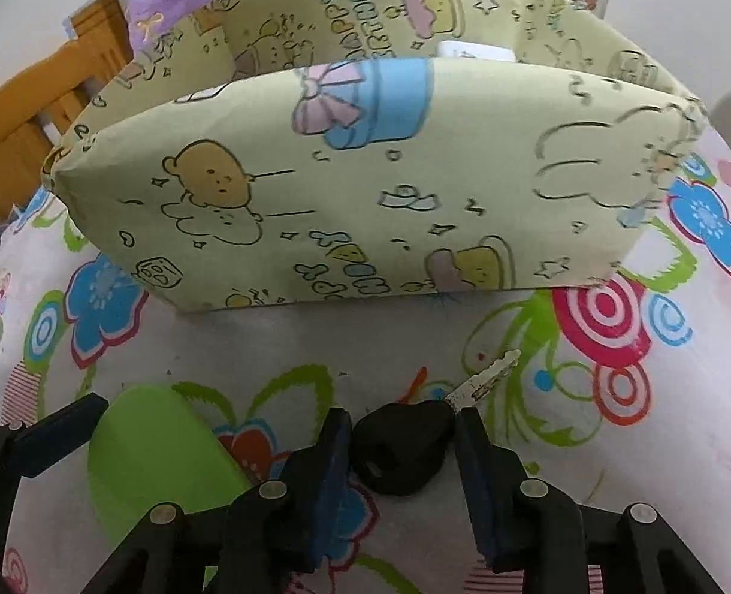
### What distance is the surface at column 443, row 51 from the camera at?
16.3cm.

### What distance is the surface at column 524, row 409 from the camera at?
12.2cm.

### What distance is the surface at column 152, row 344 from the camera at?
15.5cm.

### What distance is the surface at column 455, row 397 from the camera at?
12.5cm.

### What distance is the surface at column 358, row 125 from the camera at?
7.3cm.

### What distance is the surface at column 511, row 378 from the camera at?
12.9cm.

